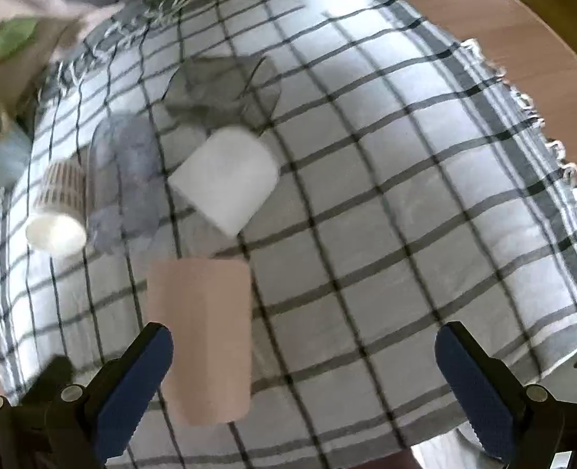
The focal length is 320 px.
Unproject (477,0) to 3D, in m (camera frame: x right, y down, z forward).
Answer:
(0.251, -0.319, 0.292)

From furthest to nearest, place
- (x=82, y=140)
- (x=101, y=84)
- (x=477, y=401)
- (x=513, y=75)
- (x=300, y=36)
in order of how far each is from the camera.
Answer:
(x=101, y=84) → (x=82, y=140) → (x=300, y=36) → (x=513, y=75) → (x=477, y=401)

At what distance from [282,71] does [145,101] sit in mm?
172

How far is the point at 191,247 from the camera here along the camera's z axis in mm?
267

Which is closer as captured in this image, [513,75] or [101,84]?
[513,75]

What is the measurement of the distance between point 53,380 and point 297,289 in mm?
178

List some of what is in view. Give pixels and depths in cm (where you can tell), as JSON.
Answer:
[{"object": "worktop", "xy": [560, 82], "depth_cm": 23.5}, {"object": "checked cloth", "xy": [377, 239], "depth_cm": 23.3}, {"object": "clear tumbler", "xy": [123, 182]}, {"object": "patterned paper cup", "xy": [55, 208], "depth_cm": 24.8}, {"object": "grey glass", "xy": [221, 90]}, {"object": "white cup", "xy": [225, 182], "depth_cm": 21.1}]

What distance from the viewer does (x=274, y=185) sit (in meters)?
0.241

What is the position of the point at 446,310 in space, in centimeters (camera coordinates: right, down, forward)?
(11.3, 5.5, 20.7)

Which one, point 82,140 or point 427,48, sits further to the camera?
point 82,140

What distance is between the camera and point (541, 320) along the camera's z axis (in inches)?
7.22

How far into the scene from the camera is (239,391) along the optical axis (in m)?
0.196

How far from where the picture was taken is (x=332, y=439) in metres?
0.198

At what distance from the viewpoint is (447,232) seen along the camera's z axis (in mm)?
222

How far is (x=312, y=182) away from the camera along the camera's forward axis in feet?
0.848

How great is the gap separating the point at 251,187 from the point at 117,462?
295 millimetres

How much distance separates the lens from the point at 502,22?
10.76 inches

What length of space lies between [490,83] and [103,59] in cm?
52.7
